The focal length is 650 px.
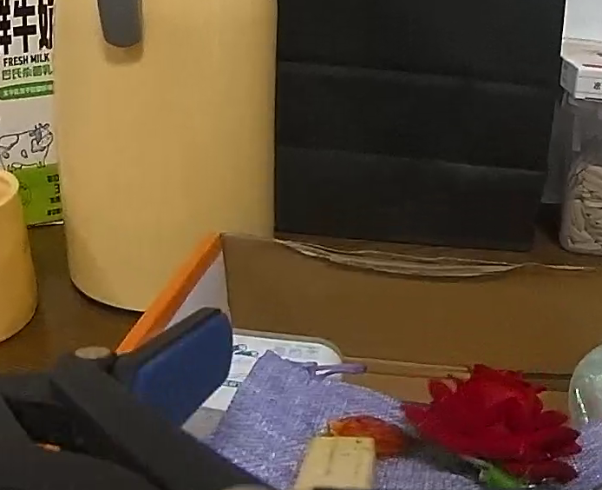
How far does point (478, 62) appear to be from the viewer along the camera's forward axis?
424 millimetres

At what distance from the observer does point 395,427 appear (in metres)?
0.218

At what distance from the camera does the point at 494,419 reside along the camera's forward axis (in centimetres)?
18.8

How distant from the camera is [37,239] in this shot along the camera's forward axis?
463 millimetres

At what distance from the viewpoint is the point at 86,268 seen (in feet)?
1.253

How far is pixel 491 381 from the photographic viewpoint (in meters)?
0.199

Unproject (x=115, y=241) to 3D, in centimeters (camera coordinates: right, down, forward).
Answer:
(-10.7, 0.0, 36.2)

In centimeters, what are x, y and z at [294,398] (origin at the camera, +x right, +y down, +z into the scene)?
(-0.4, 5.5, 23.0)

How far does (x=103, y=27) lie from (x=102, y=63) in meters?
0.028

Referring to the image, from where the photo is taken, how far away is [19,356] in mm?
334

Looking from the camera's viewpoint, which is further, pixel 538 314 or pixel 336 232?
pixel 336 232

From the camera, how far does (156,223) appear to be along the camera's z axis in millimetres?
355

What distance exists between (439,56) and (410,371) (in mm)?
226

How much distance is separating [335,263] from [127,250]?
127 millimetres

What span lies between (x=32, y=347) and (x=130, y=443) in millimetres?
296

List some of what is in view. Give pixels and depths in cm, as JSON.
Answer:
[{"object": "open cardboard box", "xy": [531, 307], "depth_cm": 30.0}, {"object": "small tan block", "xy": [337, 466], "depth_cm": 19.0}, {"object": "lilac woven cloth", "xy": [305, 412], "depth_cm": 22.4}, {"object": "red artificial flower", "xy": [496, 420], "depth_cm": 18.8}, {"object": "black paper bag", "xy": [418, 8], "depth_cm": 42.2}, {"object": "milk carton", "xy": [19, 60], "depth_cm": 42.7}]

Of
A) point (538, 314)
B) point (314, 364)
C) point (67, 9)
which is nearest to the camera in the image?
point (314, 364)

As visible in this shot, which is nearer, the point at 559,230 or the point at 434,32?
the point at 434,32
